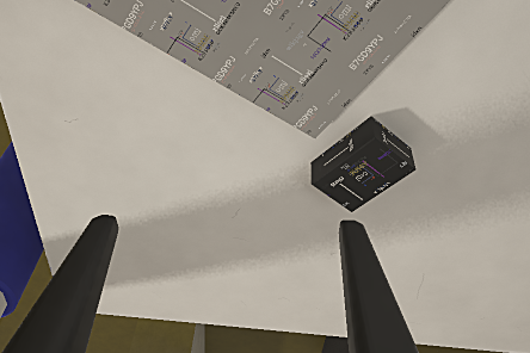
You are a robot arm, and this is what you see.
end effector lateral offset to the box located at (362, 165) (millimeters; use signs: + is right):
73
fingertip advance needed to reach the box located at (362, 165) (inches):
6.8
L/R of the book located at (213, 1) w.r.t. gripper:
left
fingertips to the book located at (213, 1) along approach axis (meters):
0.190
